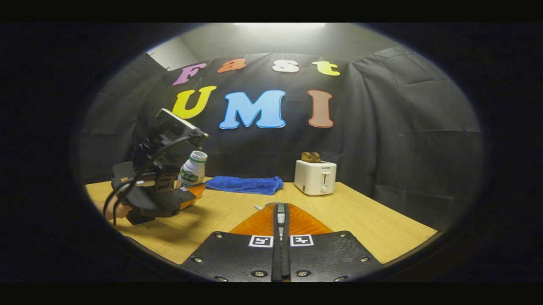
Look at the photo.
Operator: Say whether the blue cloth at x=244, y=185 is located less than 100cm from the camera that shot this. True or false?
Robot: true
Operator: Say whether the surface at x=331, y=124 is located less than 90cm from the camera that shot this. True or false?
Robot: true
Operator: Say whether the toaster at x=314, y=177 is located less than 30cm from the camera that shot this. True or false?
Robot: false
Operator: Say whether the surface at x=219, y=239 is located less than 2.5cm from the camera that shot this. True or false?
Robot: false
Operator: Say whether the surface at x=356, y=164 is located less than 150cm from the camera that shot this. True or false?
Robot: true
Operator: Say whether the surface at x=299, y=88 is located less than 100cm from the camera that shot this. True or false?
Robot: true
